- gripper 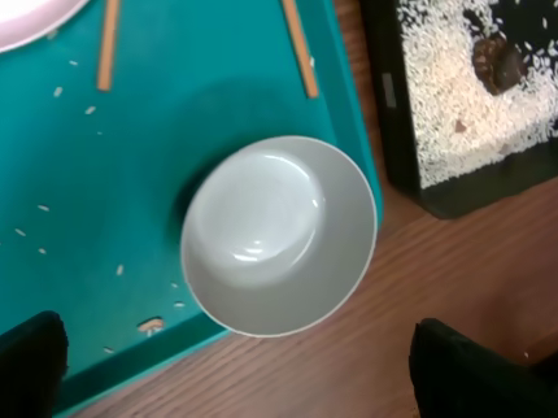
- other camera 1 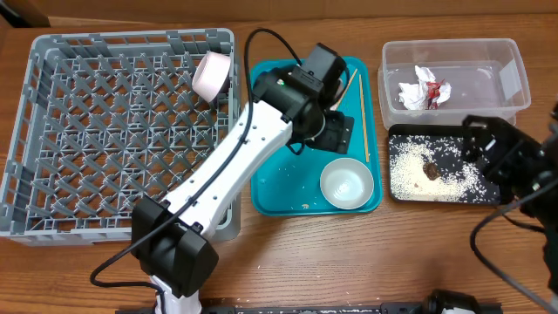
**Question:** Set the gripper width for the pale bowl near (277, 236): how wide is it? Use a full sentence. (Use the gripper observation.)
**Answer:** The estimated width of the pale bowl near (277, 236) is 120 millimeters.

